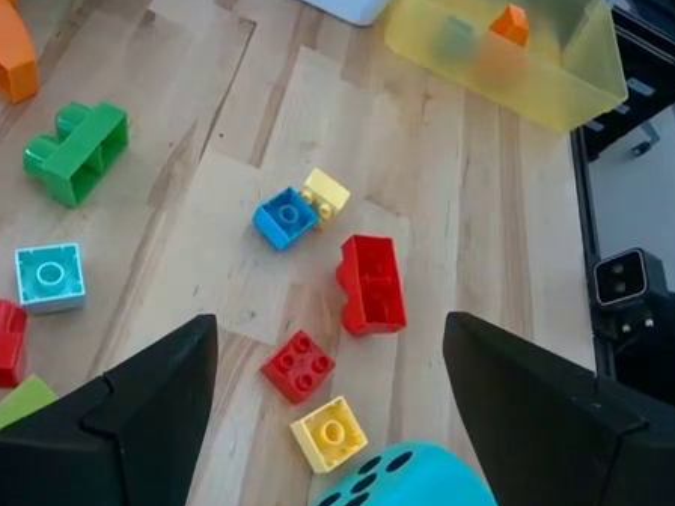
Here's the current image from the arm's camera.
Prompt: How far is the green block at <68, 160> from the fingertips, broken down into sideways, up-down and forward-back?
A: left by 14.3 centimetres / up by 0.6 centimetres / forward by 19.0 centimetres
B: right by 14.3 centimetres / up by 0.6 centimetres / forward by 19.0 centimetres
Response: A: left by 14.3 centimetres / up by 0.6 centimetres / forward by 19.0 centimetres

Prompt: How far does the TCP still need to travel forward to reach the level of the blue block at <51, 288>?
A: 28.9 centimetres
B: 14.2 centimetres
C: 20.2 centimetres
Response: B: 14.2 centimetres

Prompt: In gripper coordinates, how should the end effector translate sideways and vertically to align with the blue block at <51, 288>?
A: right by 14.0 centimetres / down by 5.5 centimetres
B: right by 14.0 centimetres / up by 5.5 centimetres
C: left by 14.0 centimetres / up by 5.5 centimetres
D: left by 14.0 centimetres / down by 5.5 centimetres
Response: D: left by 14.0 centimetres / down by 5.5 centimetres

